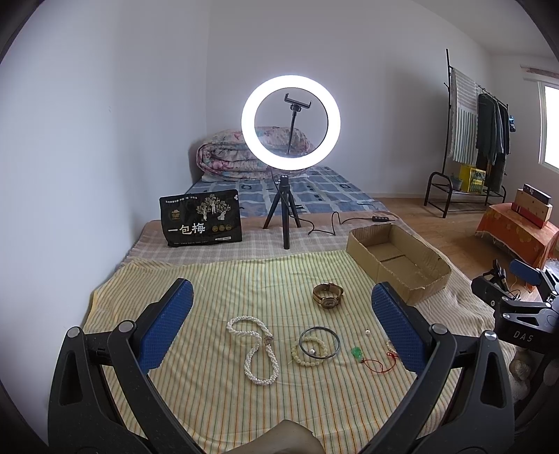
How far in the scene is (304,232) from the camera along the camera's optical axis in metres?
0.674

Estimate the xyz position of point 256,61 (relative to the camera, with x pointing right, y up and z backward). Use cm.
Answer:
(-19.3, 128.5, -139.2)

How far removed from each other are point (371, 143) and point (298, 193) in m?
1.170

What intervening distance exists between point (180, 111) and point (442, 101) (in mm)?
2503

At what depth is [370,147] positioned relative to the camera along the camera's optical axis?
1798 millimetres

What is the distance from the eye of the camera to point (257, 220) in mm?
749

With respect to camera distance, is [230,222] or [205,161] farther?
[205,161]

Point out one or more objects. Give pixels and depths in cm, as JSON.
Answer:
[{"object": "striped bed cover", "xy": [217, 279], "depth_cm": 46.1}]

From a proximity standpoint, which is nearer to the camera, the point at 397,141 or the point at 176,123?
the point at 176,123

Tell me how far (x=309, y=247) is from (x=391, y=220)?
1.270ft

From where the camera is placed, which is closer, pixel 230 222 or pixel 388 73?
pixel 230 222

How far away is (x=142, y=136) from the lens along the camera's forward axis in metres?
0.608

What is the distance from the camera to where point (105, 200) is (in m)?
0.432

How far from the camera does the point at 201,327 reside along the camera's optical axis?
1.106 ft

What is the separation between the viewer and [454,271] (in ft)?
1.476

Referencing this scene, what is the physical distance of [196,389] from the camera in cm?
22.5

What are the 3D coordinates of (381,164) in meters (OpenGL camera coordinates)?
(0.976, 0.545, -1.875)

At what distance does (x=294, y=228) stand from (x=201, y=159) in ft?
2.675
